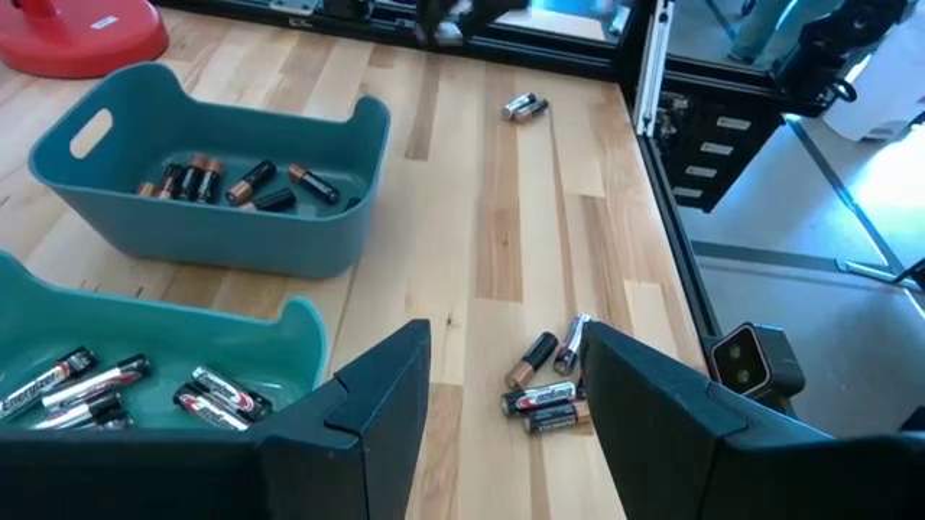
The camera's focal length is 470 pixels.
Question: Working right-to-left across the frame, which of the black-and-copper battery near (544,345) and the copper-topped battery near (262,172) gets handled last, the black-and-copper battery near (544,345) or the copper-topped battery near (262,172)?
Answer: the copper-topped battery

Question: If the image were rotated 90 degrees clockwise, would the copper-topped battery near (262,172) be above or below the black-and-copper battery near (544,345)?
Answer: above

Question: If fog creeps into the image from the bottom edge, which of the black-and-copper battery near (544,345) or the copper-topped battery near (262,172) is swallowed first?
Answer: the black-and-copper battery

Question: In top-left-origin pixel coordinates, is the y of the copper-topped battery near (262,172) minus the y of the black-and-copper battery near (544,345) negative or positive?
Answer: negative

